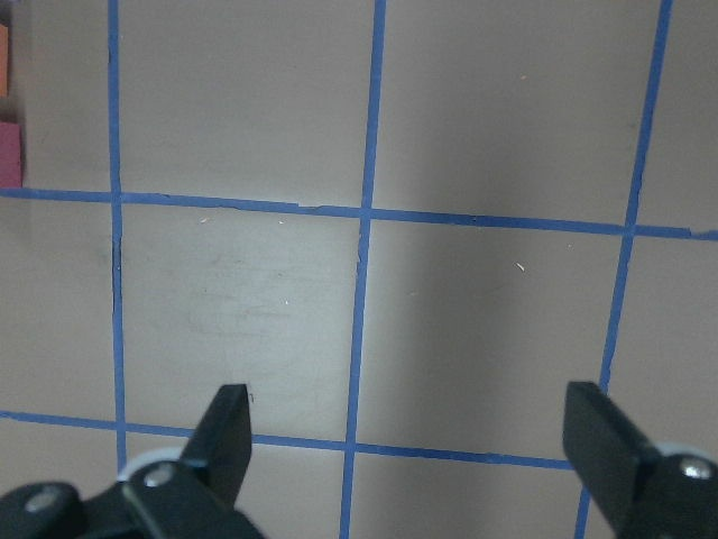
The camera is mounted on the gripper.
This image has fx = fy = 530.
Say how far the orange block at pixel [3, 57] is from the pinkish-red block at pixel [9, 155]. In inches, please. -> It comes to 3.5 in.
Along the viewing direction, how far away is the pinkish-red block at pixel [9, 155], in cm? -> 48.5 cm from the camera.
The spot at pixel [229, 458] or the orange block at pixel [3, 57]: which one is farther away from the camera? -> The orange block at pixel [3, 57] is more distant.
